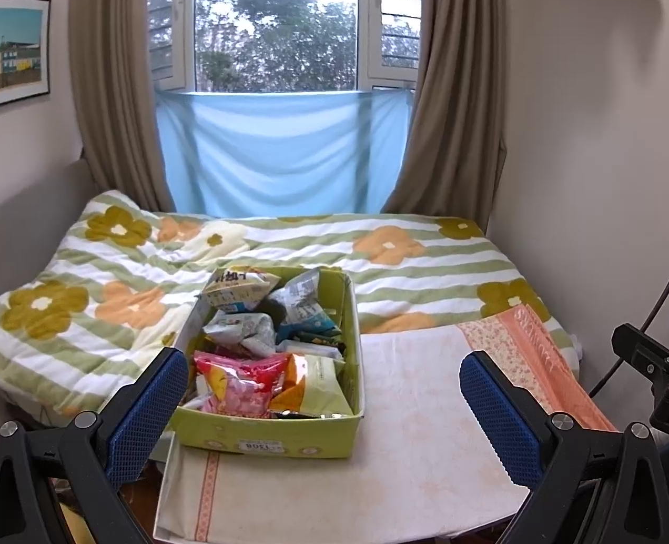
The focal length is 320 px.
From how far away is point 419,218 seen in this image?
1.598m

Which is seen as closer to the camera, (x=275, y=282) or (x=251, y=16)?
(x=275, y=282)

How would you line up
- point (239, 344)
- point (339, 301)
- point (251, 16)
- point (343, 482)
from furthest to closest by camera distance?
point (251, 16) > point (339, 301) > point (239, 344) > point (343, 482)

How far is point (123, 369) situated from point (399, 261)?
105.6 centimetres

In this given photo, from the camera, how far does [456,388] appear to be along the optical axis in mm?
539

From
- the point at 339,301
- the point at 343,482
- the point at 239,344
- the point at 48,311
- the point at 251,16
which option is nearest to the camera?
the point at 343,482

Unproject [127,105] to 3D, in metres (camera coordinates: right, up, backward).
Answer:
(-0.971, 0.776, -1.146)

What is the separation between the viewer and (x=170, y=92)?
1.315m

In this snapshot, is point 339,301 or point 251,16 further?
point 251,16

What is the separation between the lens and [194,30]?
1.222 m

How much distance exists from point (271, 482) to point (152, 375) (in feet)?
1.271

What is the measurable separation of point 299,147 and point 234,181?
0.375 metres

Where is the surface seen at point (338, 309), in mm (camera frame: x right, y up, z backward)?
(9, -72, -627)

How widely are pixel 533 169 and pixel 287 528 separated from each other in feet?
4.850

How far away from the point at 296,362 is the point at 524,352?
19.60 inches

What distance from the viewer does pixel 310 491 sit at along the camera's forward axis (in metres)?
0.370

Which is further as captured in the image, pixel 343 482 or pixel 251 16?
pixel 251 16

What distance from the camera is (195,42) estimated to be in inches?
49.46

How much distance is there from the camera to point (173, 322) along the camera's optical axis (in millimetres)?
939

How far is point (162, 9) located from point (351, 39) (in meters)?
1.052

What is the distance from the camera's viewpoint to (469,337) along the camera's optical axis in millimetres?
656

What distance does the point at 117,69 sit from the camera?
3.438 ft

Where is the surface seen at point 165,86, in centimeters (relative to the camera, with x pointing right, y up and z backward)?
(-87.7, 96.4, -132.0)
